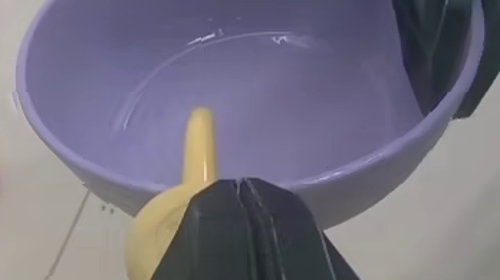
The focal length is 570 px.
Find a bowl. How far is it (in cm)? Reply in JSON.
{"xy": [253, 16], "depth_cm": 20.3}
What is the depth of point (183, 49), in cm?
20.8
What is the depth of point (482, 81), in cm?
15.0
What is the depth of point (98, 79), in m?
0.20
